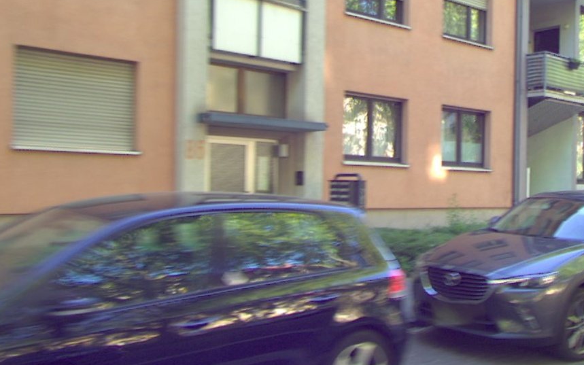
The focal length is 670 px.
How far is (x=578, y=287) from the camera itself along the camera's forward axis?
598 cm

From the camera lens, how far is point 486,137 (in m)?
16.1

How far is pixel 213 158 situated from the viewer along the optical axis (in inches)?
468

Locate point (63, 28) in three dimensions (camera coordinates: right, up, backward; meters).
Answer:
(-3.28, 2.15, -10.08)

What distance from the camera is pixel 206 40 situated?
36.5 ft

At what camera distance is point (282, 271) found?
4.76 metres

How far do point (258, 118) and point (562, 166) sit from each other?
1069 centimetres

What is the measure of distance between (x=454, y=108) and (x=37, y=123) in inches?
376

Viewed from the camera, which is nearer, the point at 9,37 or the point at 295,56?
the point at 9,37

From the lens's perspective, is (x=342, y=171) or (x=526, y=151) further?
(x=526, y=151)

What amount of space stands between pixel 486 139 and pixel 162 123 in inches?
333

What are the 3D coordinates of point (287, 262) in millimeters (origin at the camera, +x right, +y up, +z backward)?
(-29, -560, -4891)

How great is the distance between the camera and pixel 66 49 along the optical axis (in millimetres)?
10290

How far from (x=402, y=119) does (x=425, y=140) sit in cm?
70

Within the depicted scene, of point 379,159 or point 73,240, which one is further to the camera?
point 379,159

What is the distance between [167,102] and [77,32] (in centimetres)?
168

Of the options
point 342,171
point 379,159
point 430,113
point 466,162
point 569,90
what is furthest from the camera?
point 569,90

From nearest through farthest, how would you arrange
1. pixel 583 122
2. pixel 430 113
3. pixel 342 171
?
pixel 342 171 < pixel 430 113 < pixel 583 122

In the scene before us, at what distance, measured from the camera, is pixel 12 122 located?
9859mm

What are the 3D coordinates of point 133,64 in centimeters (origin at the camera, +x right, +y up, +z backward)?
(-247, 178, -1087)

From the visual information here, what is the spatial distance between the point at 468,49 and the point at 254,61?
5810 millimetres

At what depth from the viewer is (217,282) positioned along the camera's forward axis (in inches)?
212

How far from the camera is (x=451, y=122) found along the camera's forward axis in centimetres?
1578
